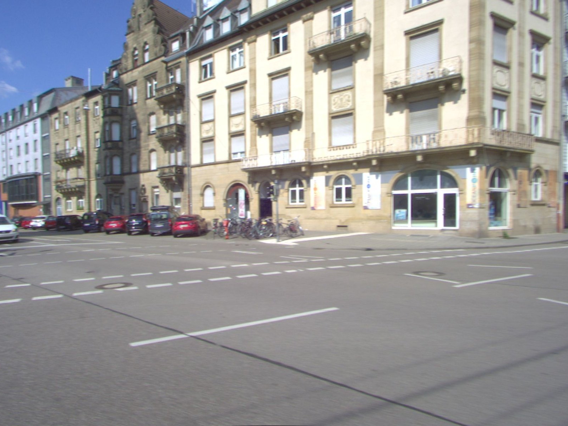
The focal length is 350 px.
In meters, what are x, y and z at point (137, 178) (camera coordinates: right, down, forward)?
(-15.78, -3.54, 36.94)

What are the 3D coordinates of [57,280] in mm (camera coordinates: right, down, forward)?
(-5515, 1593, 8234)

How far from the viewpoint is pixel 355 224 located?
22724 mm

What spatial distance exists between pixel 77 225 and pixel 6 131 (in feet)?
134

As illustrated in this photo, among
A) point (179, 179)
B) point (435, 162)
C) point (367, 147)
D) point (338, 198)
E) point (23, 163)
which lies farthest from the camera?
point (23, 163)

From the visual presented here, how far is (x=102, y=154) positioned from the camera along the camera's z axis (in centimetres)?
4114

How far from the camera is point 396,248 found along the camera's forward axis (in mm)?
15479

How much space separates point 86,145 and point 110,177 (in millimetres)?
7962

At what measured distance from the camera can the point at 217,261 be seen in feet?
37.3

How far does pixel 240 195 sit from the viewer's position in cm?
2885

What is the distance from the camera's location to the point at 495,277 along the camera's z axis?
839 cm

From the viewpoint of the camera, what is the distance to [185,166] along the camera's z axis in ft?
106

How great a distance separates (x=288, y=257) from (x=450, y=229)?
1149cm

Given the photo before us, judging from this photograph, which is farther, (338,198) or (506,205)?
(338,198)

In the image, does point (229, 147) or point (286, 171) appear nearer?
point (286, 171)

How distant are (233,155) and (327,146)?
29.1 feet

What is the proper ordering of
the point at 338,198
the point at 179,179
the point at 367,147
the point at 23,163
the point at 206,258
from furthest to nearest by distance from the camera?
the point at 23,163 > the point at 179,179 > the point at 338,198 > the point at 367,147 > the point at 206,258

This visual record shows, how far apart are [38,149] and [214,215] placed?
133 ft

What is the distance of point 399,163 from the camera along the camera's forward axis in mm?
21102

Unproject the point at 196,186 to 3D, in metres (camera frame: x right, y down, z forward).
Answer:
(-7.94, -2.36, 31.50)

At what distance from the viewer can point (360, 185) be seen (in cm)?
2249

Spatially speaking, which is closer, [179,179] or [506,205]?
[506,205]

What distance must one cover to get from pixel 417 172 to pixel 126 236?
65.7 feet
